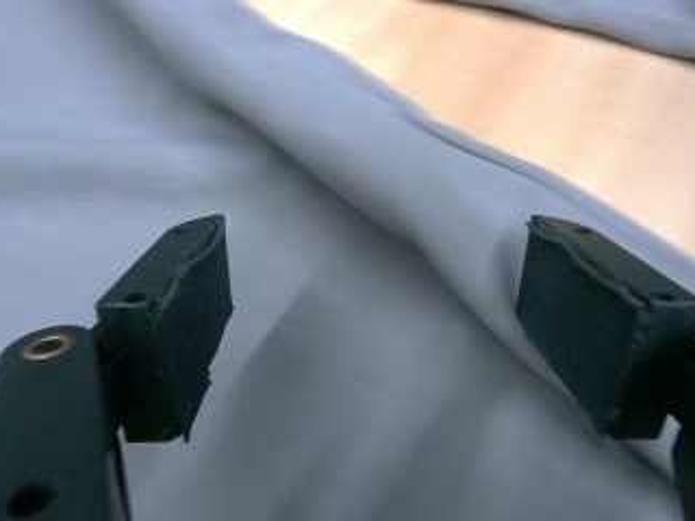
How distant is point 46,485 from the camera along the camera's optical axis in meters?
0.047

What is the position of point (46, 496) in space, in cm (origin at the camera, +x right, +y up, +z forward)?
(-3.0, -2.4, 4.7)

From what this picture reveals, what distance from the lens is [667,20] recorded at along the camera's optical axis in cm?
17.2

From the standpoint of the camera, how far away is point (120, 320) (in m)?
0.069

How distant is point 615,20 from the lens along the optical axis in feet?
0.579

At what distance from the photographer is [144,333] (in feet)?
0.227

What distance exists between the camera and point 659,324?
2.70 inches

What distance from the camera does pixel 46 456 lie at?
50 millimetres

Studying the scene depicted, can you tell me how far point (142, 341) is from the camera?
7.0 centimetres

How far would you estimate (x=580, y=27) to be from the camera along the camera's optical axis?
0.180m
